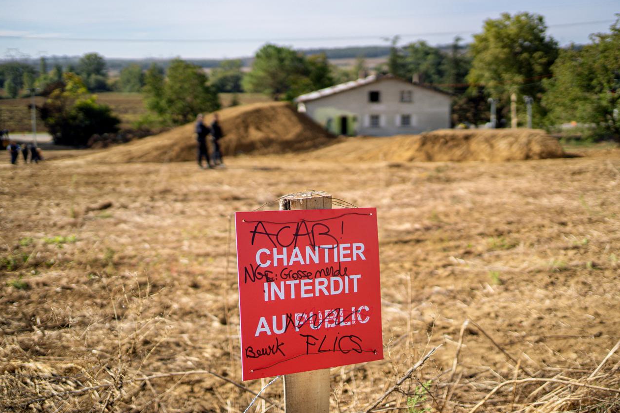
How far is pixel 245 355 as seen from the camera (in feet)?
7.14

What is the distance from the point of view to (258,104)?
33.4 meters

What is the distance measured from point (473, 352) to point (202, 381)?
2.33 meters

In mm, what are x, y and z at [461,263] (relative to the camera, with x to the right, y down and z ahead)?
(2075, 780, 6792)

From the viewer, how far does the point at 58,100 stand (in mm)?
37229

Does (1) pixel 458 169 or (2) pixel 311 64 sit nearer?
(1) pixel 458 169

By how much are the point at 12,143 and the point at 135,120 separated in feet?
114

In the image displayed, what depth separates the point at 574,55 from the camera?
25.5 m

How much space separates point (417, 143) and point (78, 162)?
14753mm

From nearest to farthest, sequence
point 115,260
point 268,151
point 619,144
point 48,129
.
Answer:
1. point 115,260
2. point 619,144
3. point 268,151
4. point 48,129

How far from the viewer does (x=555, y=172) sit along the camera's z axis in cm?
1400

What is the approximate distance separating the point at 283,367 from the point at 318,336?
213 mm

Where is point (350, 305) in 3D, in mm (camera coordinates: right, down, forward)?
(198, 481, 2396)

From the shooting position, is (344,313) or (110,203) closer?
(344,313)

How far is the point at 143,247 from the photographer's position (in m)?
7.32

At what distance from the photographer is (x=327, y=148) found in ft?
87.9

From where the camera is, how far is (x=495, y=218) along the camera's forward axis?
8955 millimetres

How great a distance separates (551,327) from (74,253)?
5748 millimetres

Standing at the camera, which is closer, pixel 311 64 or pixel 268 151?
pixel 268 151

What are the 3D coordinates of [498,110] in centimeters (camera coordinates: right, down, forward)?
(2428, -1239, 6381)

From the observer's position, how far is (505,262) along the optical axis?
671 centimetres

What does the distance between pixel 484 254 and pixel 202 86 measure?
152ft

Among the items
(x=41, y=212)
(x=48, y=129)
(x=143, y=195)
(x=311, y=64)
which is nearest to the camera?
(x=41, y=212)
